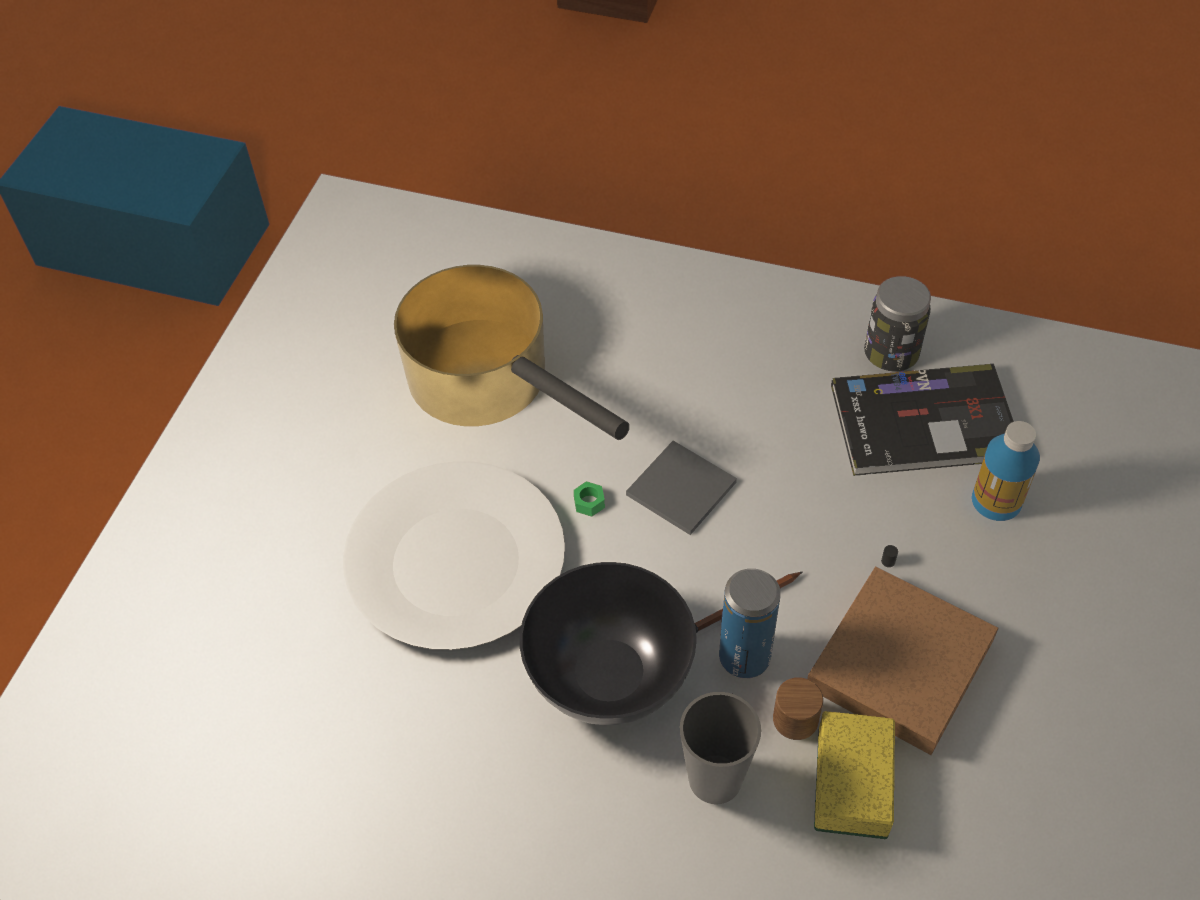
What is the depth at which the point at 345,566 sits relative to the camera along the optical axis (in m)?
1.482

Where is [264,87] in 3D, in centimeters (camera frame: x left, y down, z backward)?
(79.1, -85.5, -329.6)

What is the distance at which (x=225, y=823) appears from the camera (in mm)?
1342

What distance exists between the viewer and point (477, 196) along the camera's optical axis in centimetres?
305.8

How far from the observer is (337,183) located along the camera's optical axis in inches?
73.64

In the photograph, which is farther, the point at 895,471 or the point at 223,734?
the point at 895,471

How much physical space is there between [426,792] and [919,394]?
715mm

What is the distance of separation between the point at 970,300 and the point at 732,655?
1.661m

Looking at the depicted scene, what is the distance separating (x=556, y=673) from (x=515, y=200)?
1.811m

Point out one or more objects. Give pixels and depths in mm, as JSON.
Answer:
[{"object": "tile", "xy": [681, 487], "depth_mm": 1551}, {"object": "nut", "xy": [585, 492], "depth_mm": 1552}]

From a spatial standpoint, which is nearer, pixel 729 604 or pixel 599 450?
pixel 729 604

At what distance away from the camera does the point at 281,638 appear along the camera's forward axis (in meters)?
1.460

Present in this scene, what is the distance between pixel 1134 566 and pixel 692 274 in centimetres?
62.9

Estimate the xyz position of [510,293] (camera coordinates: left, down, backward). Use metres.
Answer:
(0.106, -0.186, -1.659)

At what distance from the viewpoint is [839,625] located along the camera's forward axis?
1.420m

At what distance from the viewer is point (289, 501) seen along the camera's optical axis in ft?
5.131

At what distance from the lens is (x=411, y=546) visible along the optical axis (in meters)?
1.519

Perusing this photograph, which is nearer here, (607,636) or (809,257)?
(607,636)
